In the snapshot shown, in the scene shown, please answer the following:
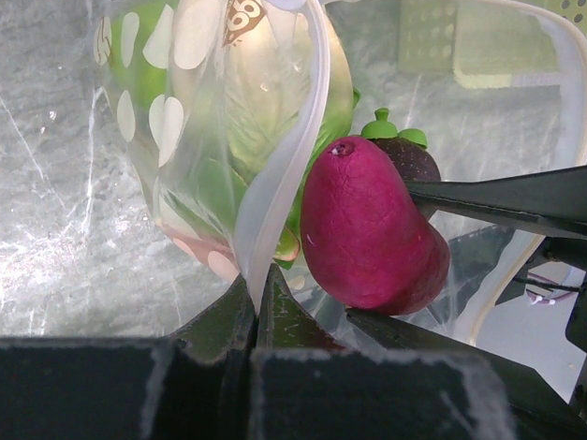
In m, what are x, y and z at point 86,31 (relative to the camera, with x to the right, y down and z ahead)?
(-0.145, -0.132, 0.277)

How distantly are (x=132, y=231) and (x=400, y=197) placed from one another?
258mm

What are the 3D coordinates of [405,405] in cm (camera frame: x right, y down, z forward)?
(0.9, 1.4, 3.1)

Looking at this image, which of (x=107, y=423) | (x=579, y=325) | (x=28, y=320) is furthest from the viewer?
(x=28, y=320)

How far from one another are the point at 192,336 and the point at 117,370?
49 millimetres

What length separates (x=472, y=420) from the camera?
3.1 centimetres

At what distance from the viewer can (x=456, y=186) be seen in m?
0.138

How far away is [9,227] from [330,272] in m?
0.270

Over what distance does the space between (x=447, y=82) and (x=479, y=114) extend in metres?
0.063

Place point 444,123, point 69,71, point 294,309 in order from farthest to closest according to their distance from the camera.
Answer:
point 444,123 → point 69,71 → point 294,309

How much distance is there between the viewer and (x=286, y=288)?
115 mm

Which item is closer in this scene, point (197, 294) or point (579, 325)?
point (579, 325)

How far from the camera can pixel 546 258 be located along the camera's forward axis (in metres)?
0.573

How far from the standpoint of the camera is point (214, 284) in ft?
1.246

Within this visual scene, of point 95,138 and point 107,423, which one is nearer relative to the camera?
point 107,423

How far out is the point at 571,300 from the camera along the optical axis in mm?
647

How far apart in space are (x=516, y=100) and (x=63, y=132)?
18.27 inches

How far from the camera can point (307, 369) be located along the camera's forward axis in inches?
1.29

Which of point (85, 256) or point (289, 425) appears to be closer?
point (289, 425)

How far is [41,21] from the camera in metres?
0.264

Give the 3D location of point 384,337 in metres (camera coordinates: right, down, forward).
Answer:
(0.033, 0.043, 0.148)

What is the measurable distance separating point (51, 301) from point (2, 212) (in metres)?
0.082

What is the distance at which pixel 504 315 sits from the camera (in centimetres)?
58.4
